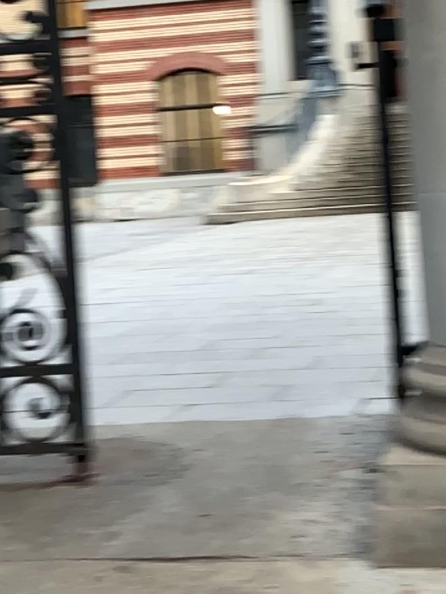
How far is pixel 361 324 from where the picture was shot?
470cm

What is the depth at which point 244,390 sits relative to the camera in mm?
3809

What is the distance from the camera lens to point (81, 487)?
2671 millimetres

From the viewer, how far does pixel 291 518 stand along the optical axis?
228 cm

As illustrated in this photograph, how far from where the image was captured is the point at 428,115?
1975 mm

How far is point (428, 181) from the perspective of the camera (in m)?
1.99

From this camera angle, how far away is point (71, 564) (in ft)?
6.96

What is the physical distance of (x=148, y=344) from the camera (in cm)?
467
